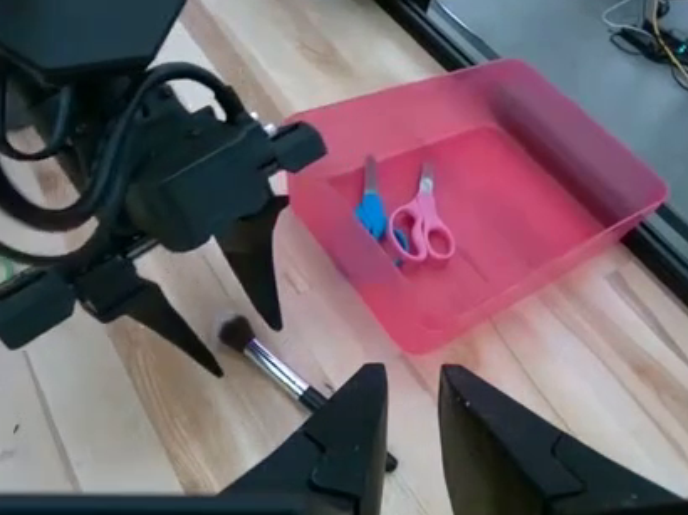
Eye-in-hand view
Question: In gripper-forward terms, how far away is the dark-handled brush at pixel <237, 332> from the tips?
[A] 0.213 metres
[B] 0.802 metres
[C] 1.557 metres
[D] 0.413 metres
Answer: A

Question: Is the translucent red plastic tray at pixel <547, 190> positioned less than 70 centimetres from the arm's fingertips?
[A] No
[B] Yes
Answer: B

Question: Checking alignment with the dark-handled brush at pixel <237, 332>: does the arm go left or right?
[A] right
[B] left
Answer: B

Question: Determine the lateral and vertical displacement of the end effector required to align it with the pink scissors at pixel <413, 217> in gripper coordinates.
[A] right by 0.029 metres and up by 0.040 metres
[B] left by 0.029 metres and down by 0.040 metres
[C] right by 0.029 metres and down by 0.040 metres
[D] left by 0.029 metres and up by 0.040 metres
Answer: C

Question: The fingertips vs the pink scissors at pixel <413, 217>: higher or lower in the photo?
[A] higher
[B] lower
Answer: B

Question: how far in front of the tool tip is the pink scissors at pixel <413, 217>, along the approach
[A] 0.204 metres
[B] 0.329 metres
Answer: B

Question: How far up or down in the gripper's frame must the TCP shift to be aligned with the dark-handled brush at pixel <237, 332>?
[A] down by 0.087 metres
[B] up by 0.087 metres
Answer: A

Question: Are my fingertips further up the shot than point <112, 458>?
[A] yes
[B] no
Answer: A

